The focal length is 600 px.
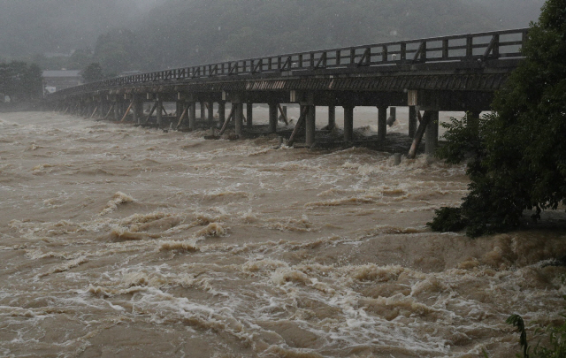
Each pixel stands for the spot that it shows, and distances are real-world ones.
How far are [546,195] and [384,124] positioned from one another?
785 inches

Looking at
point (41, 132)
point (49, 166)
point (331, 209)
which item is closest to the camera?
point (331, 209)

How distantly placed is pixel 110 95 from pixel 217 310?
2042 inches

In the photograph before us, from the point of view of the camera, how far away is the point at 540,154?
8805 millimetres

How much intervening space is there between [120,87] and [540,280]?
159 ft

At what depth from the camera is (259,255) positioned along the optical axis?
1023cm

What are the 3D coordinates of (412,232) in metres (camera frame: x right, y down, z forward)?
(2.41, 0.99, 11.08)

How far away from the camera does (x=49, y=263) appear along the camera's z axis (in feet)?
32.9

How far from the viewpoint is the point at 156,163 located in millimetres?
22516

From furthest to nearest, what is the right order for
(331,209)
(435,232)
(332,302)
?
(331,209) > (435,232) > (332,302)

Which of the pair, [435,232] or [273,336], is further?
[435,232]

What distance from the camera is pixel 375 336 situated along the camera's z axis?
7.21 meters

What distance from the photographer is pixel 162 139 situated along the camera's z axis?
3453 centimetres

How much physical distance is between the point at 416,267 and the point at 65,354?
5.32 m

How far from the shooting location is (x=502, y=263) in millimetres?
9109

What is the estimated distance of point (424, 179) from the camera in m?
16.7

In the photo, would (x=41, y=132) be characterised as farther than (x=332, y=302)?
Yes

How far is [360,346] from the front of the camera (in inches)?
275

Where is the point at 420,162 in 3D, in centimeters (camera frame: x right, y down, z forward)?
(434, -53, 1881)

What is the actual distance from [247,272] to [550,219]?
563 centimetres

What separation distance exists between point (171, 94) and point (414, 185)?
31.5 meters

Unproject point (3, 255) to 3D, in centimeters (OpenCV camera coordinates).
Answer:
(-490, 135, 1047)

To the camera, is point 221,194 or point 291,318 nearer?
point 291,318
